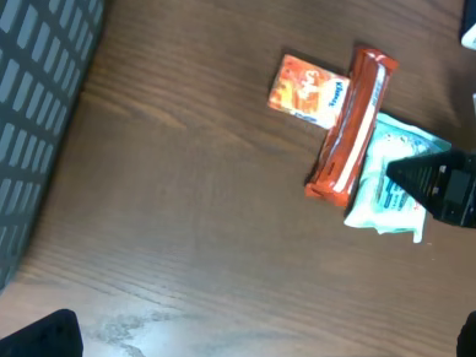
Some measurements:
What advance is still needed to bring the fingertips level with the orange snack packet at (342,153)? Use cm.
=> 32.7 centimetres.
The teal packet at (385,210) is on the left or the right of the end effector?
=> Right.
How far must I push the gripper forward so the fingertips line up with the teal packet at (385,210)? Use cm.
=> 30.4 centimetres.
Tell me the sideways distance I'd have to cover to line up with the orange snack packet at (342,153). Use cm.
=> Right 7.9 centimetres.
